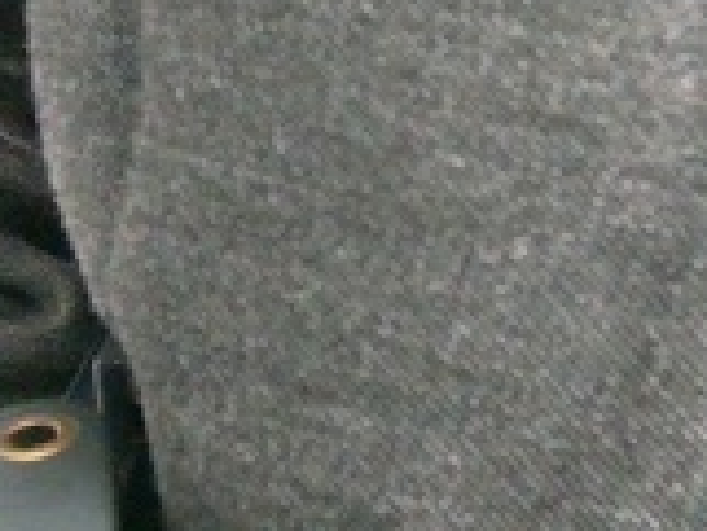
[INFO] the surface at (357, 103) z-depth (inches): 2.4
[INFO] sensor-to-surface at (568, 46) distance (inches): 2.3
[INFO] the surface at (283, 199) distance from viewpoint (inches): 2.4
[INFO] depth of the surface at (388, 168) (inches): 2.4
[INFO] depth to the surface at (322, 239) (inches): 2.4
